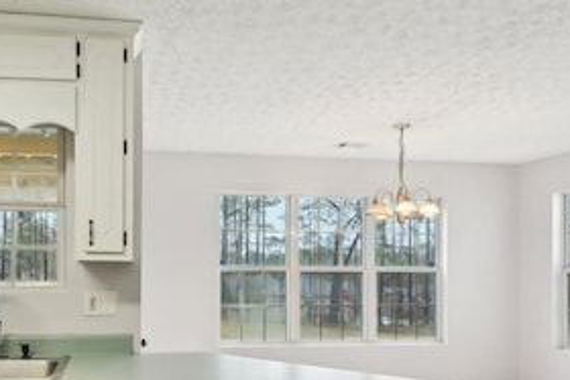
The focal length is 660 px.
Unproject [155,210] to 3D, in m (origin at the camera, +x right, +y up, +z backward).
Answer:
(-1.24, -0.19, -6.14)

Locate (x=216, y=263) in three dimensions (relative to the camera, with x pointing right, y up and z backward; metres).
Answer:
(-0.67, -0.71, -6.28)

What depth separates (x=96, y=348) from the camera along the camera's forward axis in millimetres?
3040

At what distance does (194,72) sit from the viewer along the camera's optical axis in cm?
379

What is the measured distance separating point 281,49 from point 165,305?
335 centimetres

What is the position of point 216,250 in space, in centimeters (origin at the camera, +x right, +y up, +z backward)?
(-67, -59, -629)

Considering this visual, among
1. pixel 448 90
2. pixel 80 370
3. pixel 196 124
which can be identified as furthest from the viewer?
pixel 196 124

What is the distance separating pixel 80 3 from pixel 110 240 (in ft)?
3.35

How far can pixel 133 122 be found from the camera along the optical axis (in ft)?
9.84

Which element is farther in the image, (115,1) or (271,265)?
(271,265)

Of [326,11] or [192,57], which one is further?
[192,57]

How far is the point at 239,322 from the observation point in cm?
638

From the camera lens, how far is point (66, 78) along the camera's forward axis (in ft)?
9.50

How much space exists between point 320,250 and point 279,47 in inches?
140

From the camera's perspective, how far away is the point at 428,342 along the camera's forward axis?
6.86 metres

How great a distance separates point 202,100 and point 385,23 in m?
1.58

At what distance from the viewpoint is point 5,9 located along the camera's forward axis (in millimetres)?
2810

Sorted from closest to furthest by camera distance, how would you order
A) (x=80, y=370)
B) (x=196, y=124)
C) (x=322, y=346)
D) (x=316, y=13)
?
(x=80, y=370), (x=316, y=13), (x=196, y=124), (x=322, y=346)

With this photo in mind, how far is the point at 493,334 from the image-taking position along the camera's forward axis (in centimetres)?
700

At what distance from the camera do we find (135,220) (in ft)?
9.75

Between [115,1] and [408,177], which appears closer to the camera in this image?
[115,1]

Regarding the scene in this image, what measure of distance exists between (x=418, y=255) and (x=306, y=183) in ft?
4.70

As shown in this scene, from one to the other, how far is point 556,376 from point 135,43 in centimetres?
530
